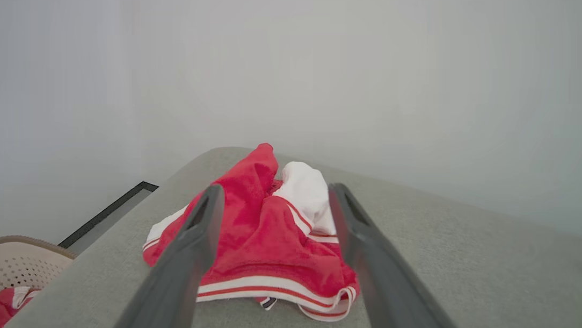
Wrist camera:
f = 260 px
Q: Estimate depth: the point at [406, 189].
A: 41cm
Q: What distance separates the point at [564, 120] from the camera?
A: 46cm
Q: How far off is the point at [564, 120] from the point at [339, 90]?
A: 40cm
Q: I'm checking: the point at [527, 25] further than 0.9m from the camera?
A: no
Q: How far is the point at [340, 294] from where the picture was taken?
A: 21cm
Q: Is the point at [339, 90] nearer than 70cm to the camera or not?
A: yes
